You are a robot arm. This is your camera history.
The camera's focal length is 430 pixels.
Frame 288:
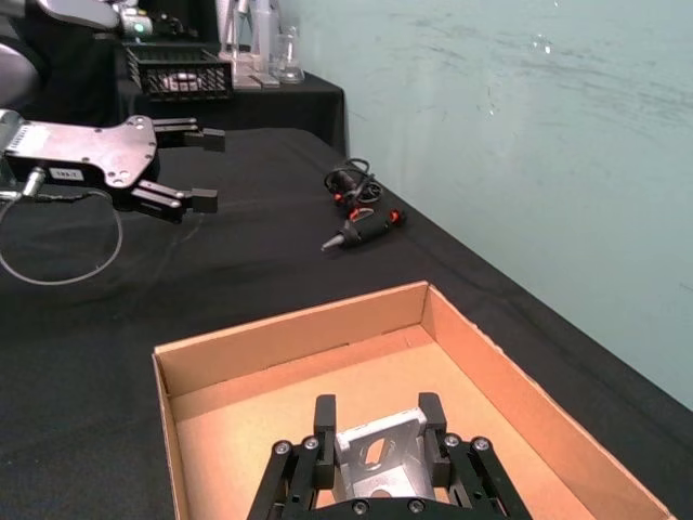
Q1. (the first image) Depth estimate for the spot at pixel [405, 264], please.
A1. Measured from the camera, the spot at pixel [405, 264] is 43.3 cm away.

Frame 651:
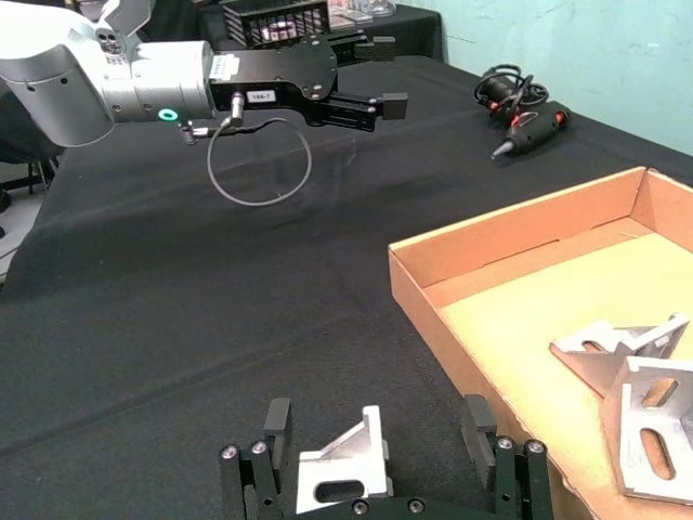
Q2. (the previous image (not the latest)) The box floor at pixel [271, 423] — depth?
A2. The distance from the camera to the box floor at pixel [271, 423] is 26.3 cm.

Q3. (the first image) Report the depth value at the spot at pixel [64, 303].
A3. Along the camera's viewing axis, the spot at pixel [64, 303] is 34.6 cm out.

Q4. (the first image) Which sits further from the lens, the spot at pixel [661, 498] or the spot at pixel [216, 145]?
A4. Of the spot at pixel [216, 145] and the spot at pixel [661, 498], the one sitting further away is the spot at pixel [216, 145].

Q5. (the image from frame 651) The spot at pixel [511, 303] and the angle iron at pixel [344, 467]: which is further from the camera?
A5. Checking the spot at pixel [511, 303] against the angle iron at pixel [344, 467], the farther from the camera turns out to be the spot at pixel [511, 303].

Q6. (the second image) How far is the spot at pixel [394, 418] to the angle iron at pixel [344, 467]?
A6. Between the spot at pixel [394, 418] and the angle iron at pixel [344, 467], the distance is 3.8 cm.

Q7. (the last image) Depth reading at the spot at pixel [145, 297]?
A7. The spot at pixel [145, 297] has a depth from the camera of 31.3 cm.

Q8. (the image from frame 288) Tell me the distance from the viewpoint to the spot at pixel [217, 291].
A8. The range from the camera to the spot at pixel [217, 291] is 37.4 cm.

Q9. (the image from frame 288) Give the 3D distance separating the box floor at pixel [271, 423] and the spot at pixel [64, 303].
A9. distance from the box floor at pixel [271, 423] to the spot at pixel [64, 303] is roughly 21.2 cm

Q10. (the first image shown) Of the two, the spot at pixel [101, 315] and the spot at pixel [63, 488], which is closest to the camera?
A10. Looking at the spot at pixel [101, 315] and the spot at pixel [63, 488], the camera sits closer to the spot at pixel [63, 488].

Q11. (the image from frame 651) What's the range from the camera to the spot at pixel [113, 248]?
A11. The estimated depth of the spot at pixel [113, 248] from the camera is 37.0 cm.

